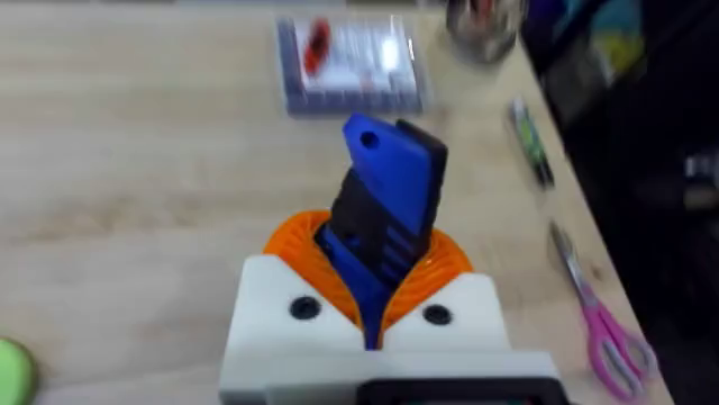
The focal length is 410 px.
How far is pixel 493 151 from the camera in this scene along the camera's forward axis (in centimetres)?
58.5

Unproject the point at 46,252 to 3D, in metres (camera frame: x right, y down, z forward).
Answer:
(-0.318, 0.056, 0.410)

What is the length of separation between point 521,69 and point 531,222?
0.904 feet

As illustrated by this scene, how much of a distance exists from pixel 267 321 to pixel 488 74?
0.609m

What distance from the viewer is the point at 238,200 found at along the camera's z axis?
18.69 inches

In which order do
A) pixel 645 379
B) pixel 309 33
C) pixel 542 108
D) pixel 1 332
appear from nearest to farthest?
pixel 1 332
pixel 645 379
pixel 309 33
pixel 542 108

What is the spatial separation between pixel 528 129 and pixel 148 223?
51.6 centimetres

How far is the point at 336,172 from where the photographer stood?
51.7 centimetres

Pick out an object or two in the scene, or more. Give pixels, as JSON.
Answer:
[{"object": "screwdriver", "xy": [382, 208]}]

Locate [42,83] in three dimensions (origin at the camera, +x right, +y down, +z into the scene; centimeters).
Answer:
(-38.2, -13.4, 48.6)

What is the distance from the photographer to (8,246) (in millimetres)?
405

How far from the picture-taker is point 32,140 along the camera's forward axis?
456 millimetres

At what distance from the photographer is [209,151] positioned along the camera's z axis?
49.4cm

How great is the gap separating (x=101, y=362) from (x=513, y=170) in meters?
0.530

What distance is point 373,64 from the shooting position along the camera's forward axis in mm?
549

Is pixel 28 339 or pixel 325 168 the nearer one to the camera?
pixel 28 339

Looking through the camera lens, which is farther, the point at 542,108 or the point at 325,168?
the point at 542,108

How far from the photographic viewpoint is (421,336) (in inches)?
4.93
